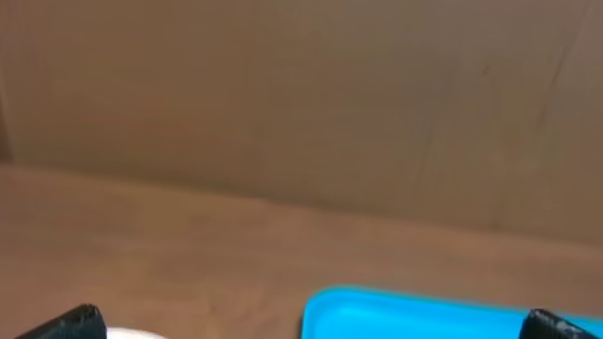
The estimated depth of the brown cardboard wall at (x=312, y=71) from the camera is 586 mm.
Depth comparison of point (x=44, y=294) and point (x=528, y=82): the farther is point (x=528, y=82).
Point (x=293, y=58) lies at roughly 581 mm from the camera.
Measured in 3D, the distance from the brown cardboard wall at (x=312, y=71) to point (x=528, y=82) is 292 mm.
distance from point (x=149, y=222) to point (x=495, y=52) is roughly 506 mm
Seen from the camera, point (x=20, y=311) lies at a depth of 395 mm.
Relative to the camera, point (x=149, y=222) sits at a depth of 567 mm.
Point (x=67, y=66) sits 630 mm from the camera.
